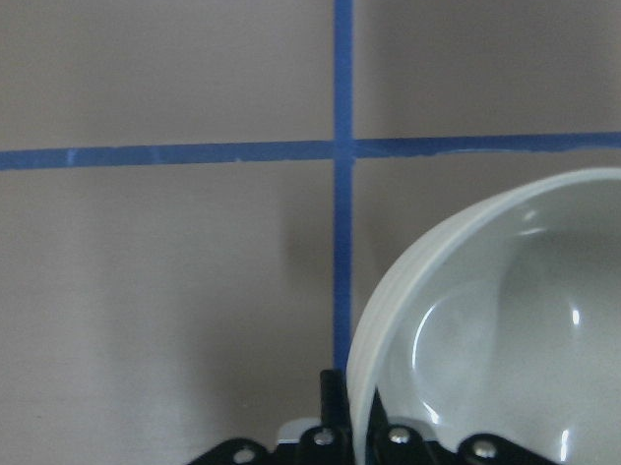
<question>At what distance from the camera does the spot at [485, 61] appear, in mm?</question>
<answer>It's roughly 244 millimeters from the lens.</answer>
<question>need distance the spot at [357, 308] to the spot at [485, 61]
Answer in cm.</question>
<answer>About 14.9 centimeters apart.</answer>
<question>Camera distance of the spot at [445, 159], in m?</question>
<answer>The spot at [445, 159] sits about 0.247 meters away.</answer>
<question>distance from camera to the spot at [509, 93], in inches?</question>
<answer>9.7 inches from the camera.</answer>
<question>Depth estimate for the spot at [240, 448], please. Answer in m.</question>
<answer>I'd say 0.106 meters.</answer>
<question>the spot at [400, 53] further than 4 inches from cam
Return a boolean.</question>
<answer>true</answer>
